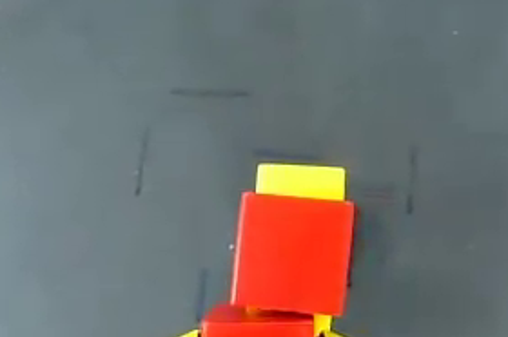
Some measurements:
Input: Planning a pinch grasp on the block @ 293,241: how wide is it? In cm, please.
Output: about 2.9cm
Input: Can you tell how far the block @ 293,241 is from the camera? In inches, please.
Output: about 3.9in
